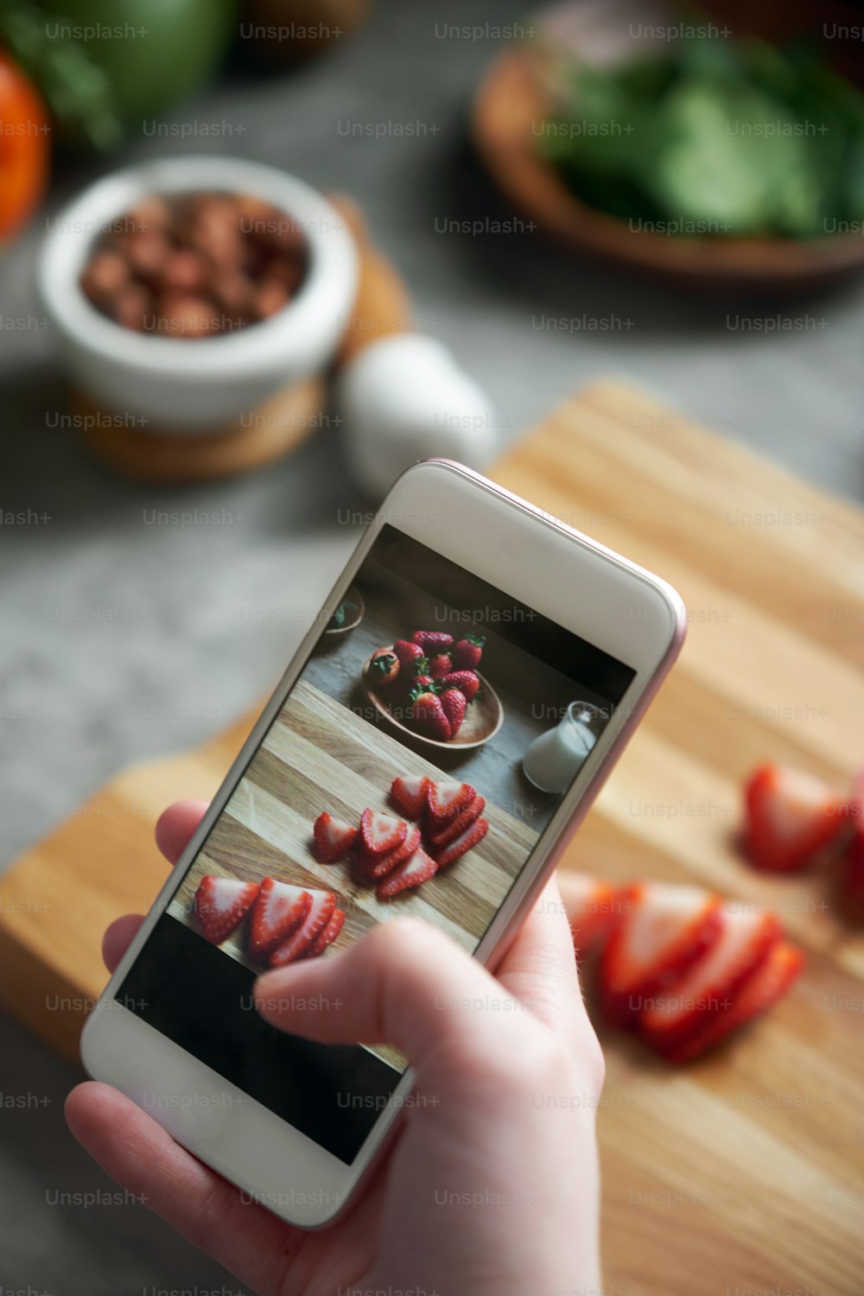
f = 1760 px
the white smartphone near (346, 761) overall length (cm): 15.3
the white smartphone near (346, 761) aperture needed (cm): 6.9
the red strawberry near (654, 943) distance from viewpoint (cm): 45.2
